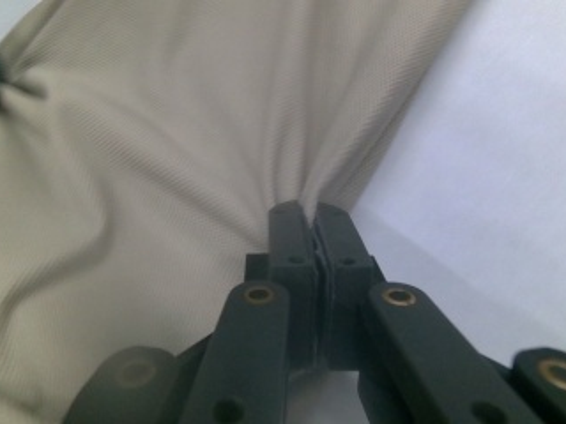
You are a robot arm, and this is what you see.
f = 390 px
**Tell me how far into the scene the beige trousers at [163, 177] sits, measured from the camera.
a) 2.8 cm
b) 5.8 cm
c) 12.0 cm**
c) 12.0 cm

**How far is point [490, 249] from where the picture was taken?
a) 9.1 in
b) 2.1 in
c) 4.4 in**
c) 4.4 in

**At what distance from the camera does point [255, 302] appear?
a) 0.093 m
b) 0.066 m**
b) 0.066 m

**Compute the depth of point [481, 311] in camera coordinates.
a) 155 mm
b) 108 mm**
b) 108 mm

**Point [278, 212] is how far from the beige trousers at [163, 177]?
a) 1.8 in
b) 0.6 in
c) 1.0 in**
a) 1.8 in

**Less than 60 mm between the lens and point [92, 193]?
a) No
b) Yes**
a) No

